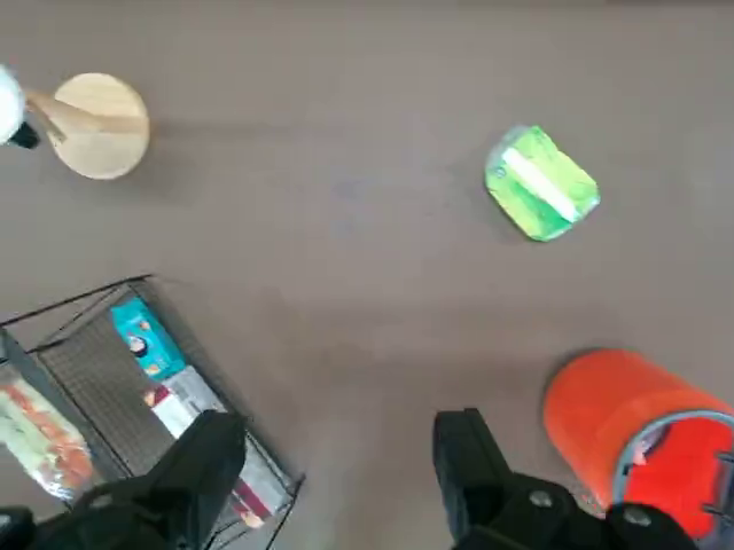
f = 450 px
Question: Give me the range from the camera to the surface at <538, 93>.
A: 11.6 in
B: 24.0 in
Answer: B

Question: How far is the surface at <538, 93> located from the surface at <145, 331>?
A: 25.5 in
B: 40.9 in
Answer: A

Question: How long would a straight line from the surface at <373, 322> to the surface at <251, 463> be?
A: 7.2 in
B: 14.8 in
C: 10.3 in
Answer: C

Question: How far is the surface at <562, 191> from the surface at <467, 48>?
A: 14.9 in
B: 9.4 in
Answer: B

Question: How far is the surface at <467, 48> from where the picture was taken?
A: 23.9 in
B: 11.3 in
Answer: A

